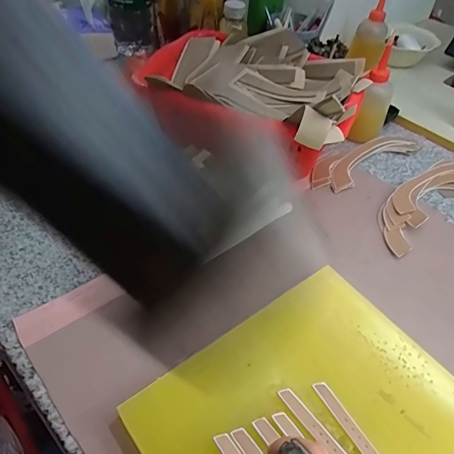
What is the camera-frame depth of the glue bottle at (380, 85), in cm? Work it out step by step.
Edges: (393, 35), (357, 142)
True size parallel to the image plane ≈ 17.7 cm
Size in the image = √((393 − 357)² + (142 − 35)²) = 113 px
Focal length ≈ 390 px
Distance from the camera = focal length × true size / size in the image = 390 × 17.7 / 113 = 61.1 cm
